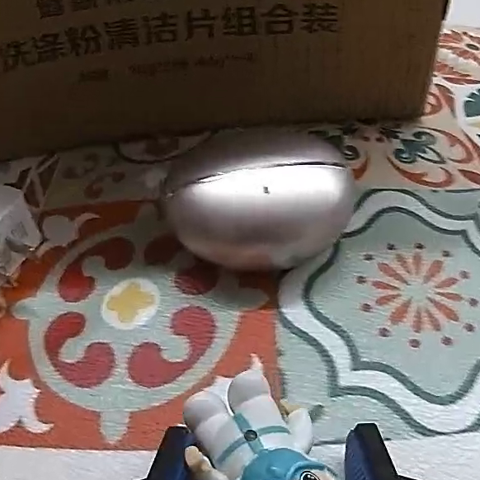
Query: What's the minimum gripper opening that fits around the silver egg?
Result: 0.060 m
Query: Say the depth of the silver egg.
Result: 0.145 m
